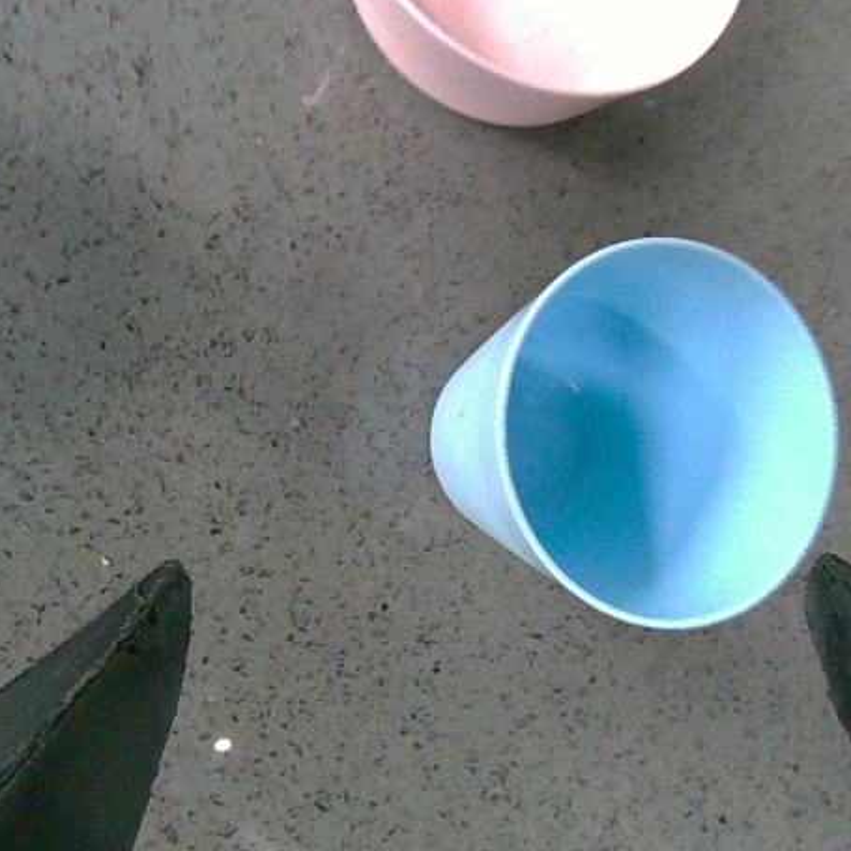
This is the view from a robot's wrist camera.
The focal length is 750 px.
In the gripper's forward direction, the gap from the tips to the cup seen at <580, 425> measures 11.6 cm.
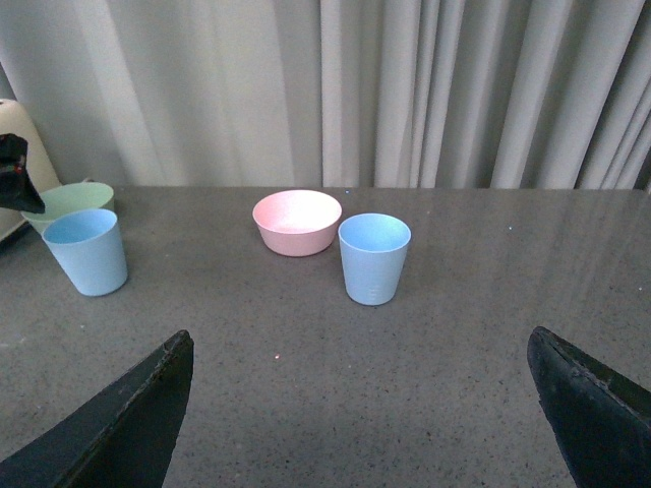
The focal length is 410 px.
In the gripper's forward direction, the gap from the tips to the cup seen at <373, 239> measures 34.1 cm.
